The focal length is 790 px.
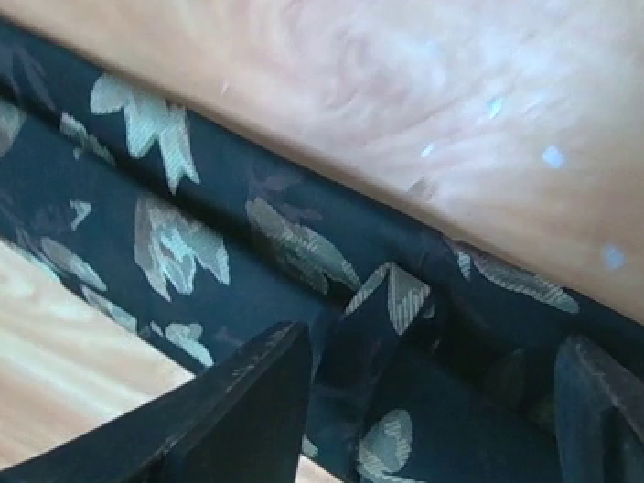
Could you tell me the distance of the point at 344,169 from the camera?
0.530ft

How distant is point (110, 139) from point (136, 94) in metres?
0.013

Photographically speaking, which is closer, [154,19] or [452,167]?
[452,167]

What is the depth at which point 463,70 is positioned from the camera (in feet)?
0.466

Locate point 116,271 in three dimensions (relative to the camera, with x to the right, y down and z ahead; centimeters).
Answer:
(-4.6, 0.7, 19.2)

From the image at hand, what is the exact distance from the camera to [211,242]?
0.176m

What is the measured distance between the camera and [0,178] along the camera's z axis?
0.671 ft

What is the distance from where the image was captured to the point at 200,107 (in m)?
0.177

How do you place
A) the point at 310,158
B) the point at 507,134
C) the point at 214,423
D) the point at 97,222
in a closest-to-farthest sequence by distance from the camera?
the point at 214,423, the point at 507,134, the point at 310,158, the point at 97,222

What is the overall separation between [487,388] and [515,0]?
0.073 m

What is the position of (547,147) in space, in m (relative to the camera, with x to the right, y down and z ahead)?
(0.041, -0.017, 0.138)

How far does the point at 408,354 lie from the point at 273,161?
4.9 centimetres

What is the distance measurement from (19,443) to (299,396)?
13.7cm

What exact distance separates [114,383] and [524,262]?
122 millimetres

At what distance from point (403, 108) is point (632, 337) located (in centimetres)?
6.1

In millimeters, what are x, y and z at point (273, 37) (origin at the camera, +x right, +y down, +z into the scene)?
(-9, -41, 162)

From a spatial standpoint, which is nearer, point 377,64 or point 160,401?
point 160,401

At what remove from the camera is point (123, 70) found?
7.29 inches

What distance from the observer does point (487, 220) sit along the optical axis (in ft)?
0.485

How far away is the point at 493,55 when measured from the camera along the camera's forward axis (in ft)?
0.454

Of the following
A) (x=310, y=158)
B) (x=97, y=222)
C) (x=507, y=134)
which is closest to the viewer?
(x=507, y=134)

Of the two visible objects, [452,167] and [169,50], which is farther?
[169,50]

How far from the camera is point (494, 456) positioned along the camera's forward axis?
14.7 cm
